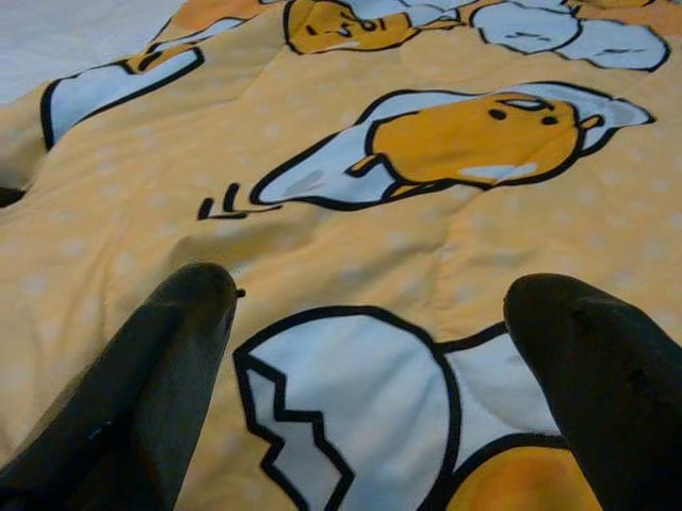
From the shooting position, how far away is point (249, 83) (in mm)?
340

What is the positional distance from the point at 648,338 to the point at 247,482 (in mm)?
179

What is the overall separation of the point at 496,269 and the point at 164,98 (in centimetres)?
25.4

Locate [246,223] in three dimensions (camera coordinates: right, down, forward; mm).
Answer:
(-48, -14, 226)

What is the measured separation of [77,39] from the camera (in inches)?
18.08

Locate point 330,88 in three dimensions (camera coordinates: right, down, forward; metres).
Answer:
(-0.006, -0.126, 0.335)

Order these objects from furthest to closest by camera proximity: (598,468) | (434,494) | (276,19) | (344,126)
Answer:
(276,19), (344,126), (434,494), (598,468)

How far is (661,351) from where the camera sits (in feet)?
0.211

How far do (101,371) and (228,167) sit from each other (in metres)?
0.213

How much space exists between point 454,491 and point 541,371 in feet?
0.387

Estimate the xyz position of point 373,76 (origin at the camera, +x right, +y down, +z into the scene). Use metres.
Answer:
(0.028, -0.144, 0.355)

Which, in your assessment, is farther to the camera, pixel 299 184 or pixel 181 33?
pixel 181 33

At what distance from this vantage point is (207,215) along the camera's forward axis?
23.2 cm

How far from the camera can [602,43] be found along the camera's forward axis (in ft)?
1.325

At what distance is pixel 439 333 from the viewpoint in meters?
0.201

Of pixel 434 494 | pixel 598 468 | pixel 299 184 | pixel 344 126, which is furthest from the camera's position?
pixel 344 126

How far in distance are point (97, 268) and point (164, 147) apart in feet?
0.324

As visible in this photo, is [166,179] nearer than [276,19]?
Yes

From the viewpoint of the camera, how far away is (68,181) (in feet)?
0.845

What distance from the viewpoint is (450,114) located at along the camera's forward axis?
298 millimetres

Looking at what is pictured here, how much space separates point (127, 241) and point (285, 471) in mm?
138

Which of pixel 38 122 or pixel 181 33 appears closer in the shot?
pixel 38 122

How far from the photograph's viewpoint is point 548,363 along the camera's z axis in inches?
3.45
